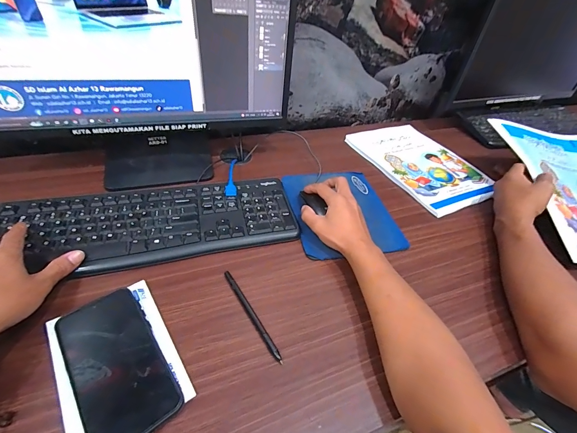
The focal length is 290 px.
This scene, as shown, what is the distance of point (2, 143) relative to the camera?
1.779 ft

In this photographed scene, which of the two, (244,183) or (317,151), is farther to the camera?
(317,151)

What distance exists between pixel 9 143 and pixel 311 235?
23.43 inches

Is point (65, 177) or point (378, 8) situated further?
point (378, 8)

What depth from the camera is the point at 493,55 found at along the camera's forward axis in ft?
2.839

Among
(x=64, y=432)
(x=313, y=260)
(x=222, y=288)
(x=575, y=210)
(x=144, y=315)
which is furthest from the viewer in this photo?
(x=575, y=210)

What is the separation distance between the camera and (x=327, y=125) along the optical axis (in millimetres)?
800

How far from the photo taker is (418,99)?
852mm

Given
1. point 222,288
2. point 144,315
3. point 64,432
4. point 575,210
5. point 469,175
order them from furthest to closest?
point 469,175 → point 575,210 → point 222,288 → point 144,315 → point 64,432

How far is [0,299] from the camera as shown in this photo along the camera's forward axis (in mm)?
288

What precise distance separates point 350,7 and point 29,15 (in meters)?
0.554

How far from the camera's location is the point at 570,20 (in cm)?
79.3

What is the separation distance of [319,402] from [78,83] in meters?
0.549

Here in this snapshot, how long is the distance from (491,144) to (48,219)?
96.7 centimetres

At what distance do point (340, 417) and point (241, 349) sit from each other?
0.409ft

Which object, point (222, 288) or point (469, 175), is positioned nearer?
point (222, 288)

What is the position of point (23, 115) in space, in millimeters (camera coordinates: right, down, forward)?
(-413, -157, 455)

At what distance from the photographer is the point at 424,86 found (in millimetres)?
830

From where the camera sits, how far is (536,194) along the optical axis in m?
0.476

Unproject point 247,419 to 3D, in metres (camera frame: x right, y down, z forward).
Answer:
(-0.041, 0.201, 0.289)

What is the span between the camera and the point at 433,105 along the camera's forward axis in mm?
888

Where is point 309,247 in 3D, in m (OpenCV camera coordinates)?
(0.032, 0.048, 0.449)

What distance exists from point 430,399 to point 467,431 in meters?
0.034
